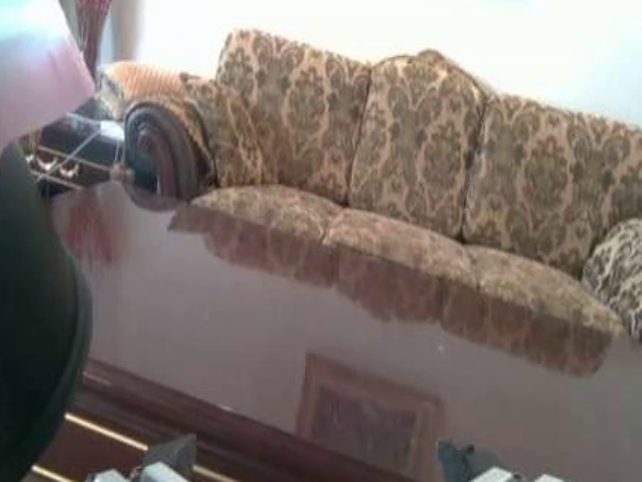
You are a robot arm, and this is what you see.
depth from camera for point 207,88
Report lengths in meters.
2.05m.
distance camera point 466,343
Report lengths in meters.
1.11m.
How much distance lies between point 529,73 and point 466,343, point to point? Report lengths in meters.
1.76m.
